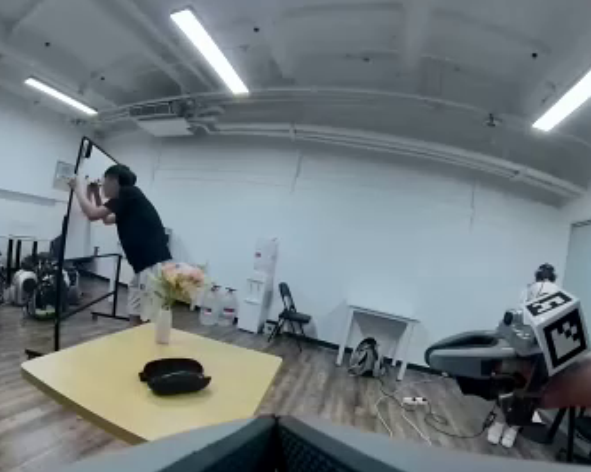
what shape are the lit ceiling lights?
long thin rectangles
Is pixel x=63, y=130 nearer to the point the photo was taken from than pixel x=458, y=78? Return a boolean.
False
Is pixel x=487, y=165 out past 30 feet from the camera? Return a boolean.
False
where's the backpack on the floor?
It's under the small white table by the wall.
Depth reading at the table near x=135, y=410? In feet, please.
1.5 feet
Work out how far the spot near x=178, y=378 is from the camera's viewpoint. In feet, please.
1.9 feet
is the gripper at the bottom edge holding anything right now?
No, nothing can be seen held in it.
